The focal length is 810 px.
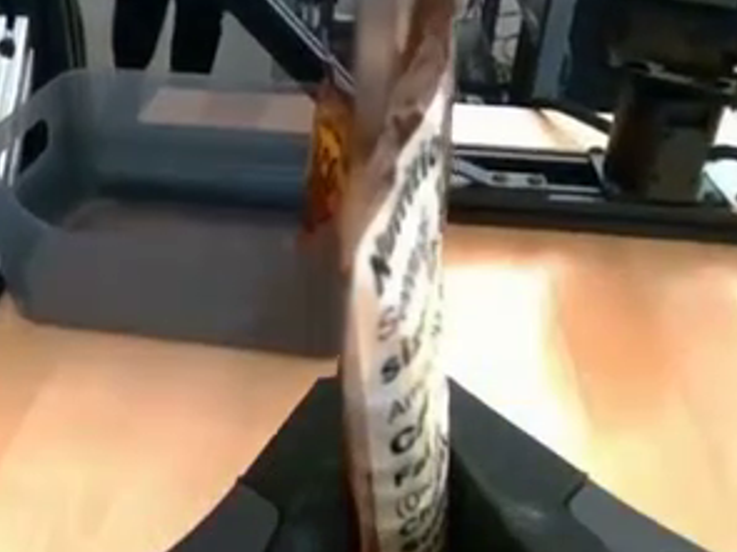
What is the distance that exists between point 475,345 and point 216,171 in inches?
7.44

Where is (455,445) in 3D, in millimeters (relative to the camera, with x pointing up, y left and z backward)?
(-17, -9, -84)

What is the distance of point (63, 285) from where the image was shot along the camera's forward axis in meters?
0.36

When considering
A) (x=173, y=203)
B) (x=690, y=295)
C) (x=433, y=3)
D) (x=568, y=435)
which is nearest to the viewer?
(x=433, y=3)

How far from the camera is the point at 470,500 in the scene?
7.8 cm

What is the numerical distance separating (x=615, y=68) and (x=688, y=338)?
6.25 inches

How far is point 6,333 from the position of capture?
1.226 feet

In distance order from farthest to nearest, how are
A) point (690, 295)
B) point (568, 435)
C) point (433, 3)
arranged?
point (690, 295) > point (568, 435) > point (433, 3)

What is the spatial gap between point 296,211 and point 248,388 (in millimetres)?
156

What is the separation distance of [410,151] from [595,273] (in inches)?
15.57

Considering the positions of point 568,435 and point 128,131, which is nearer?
point 568,435

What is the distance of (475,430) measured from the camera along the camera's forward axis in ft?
0.29

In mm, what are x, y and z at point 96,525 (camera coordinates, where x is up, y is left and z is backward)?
(-90, 98, -285)

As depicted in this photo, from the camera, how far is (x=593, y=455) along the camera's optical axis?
336 mm

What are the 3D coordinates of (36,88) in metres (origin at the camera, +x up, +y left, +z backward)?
(0.104, 0.185, -0.441)

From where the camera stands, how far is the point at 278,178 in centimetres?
47.8

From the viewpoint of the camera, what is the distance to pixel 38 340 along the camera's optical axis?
0.37 meters

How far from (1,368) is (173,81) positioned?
195 millimetres

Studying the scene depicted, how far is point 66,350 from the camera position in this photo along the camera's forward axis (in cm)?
36.6

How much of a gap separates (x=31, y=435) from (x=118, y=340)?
68 millimetres

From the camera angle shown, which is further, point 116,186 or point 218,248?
point 116,186

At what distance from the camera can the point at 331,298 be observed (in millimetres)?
358
